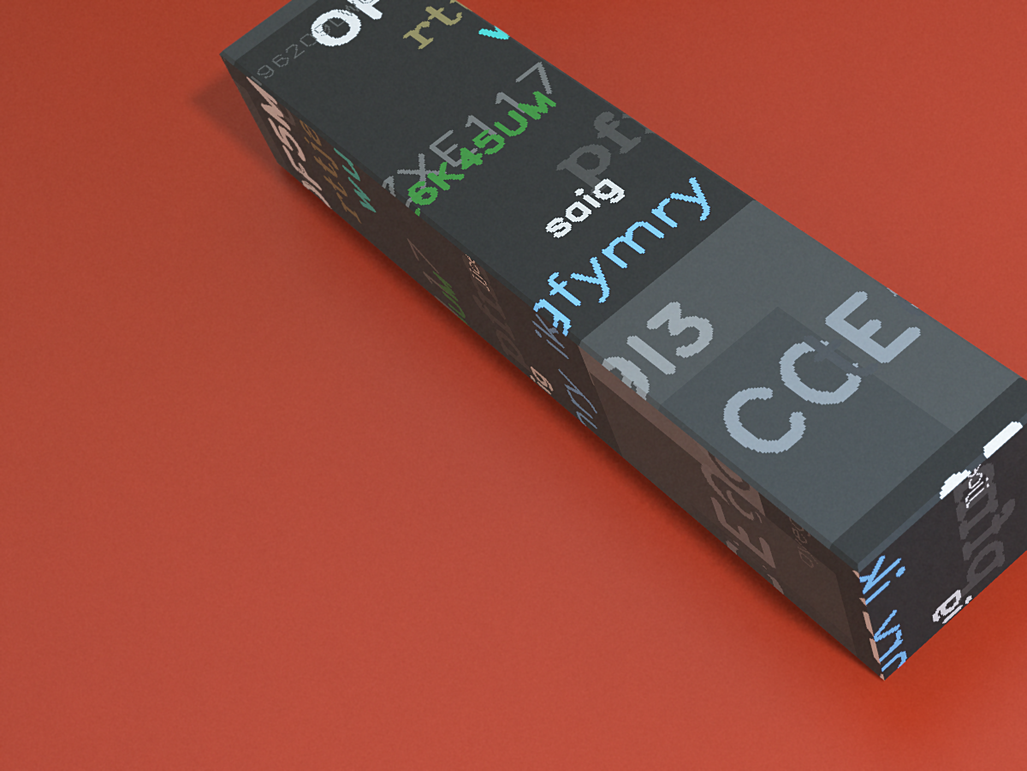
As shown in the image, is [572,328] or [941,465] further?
[572,328]

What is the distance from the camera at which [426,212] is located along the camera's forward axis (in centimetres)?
33.7

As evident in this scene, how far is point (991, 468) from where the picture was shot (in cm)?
27.5

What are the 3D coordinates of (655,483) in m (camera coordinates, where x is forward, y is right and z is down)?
(0.327, 0.026, 0.018)

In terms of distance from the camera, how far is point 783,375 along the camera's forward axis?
0.956ft

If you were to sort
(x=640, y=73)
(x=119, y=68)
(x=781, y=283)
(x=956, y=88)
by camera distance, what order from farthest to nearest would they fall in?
1. (x=119, y=68)
2. (x=640, y=73)
3. (x=956, y=88)
4. (x=781, y=283)

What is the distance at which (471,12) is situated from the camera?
0.369m

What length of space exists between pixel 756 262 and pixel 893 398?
0.126 ft

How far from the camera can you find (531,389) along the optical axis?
351mm

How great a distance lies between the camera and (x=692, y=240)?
1.032 feet

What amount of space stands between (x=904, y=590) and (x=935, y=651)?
0.067 feet

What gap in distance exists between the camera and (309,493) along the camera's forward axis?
0.350m

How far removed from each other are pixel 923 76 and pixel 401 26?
0.108m

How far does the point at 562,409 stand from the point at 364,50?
3.43 inches

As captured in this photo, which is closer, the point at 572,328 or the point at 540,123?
the point at 572,328

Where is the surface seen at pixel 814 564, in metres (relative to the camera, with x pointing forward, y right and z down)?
(0.281, 0.047, 0.028)

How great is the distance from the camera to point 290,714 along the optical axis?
1.052 ft

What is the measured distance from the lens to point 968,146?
0.358m

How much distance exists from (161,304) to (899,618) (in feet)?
0.605

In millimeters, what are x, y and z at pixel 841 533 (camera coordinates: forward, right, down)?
(271, 49, 22)

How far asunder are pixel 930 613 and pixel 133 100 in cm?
24.4

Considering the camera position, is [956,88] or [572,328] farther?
[956,88]

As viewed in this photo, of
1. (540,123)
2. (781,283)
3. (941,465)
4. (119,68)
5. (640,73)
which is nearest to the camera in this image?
(941,465)
